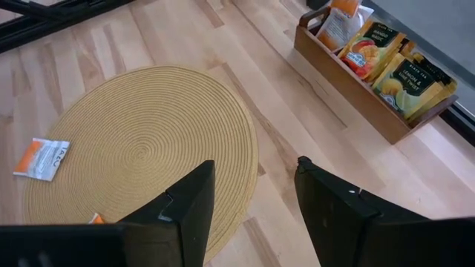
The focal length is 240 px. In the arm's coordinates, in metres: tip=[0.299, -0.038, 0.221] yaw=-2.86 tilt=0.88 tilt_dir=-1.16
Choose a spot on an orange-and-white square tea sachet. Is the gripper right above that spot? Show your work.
Orange-and-white square tea sachet: at (43, 156)
Going straight down, the gripper lands at: (271, 232)
Offset right in the picture ≈ -0.361 m
Offset up in the picture ≈ 0.114 m
Picture right, in the arm's axes = (cos(yaw), sin(yaw)) = (cos(-2.86), sin(-2.86)) = (-0.961, -0.278)
Picture up, in the arm's axes = (-sin(yaw), cos(yaw)) = (0.278, -0.961)
Move = offset right · picture right + offset up · picture up = -0.361 · (-0.961, -0.278) + 0.114 · (0.278, -0.961) = (0.379, -0.009) m
New position = tip + move = (0.299, -0.038) + (0.379, -0.009) = (0.678, -0.047) m
Length of the move = √(0.379² + (-0.009)²) = 0.379 m
Lined up (within 0.02 m)? 0.379 ≥ 0.02, so no
